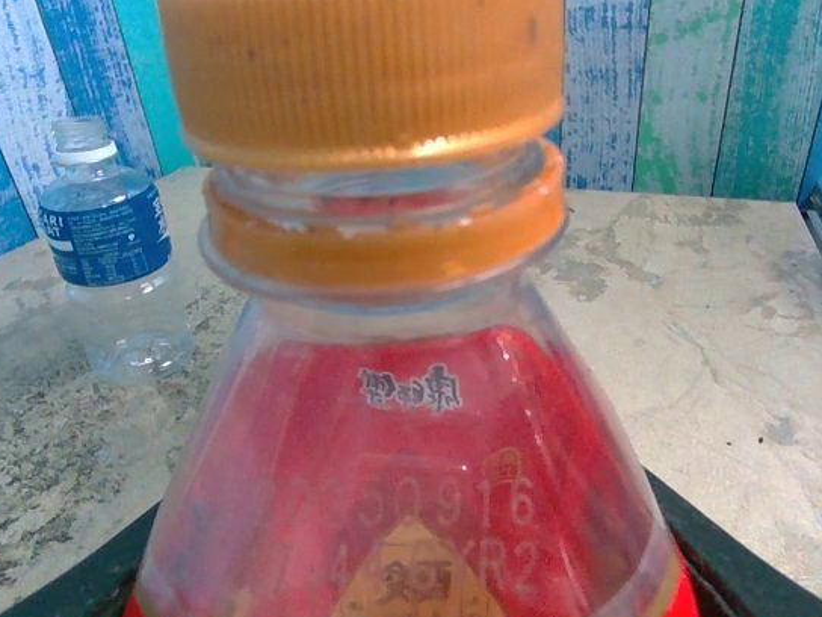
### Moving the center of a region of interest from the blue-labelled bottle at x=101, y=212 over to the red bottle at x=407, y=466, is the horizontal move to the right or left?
right

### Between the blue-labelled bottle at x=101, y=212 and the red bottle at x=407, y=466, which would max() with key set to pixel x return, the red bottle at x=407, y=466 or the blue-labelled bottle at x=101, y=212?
the red bottle

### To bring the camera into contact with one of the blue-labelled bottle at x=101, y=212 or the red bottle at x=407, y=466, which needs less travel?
the red bottle

